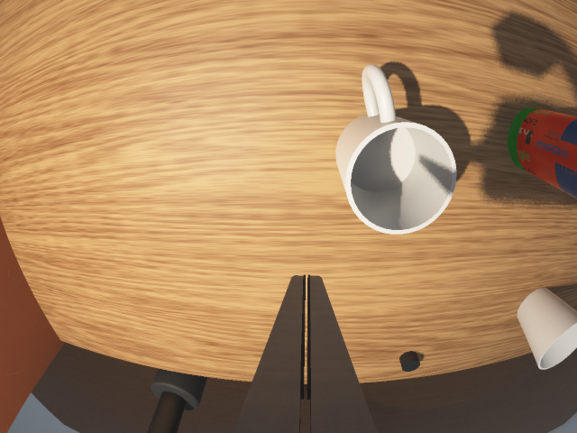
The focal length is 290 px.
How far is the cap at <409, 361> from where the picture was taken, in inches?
The cap at <409, 361> sits about 12.3 in away.

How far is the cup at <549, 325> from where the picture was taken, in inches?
The cup at <549, 325> sits about 8.7 in away.

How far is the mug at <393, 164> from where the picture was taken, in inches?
The mug at <393, 164> sits about 8.9 in away.

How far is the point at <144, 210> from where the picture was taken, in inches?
The point at <144, 210> sits about 10.5 in away.

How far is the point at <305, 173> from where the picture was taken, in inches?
The point at <305, 173> sits about 9.4 in away.

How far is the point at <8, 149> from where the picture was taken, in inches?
The point at <8, 149> sits about 9.8 in away.

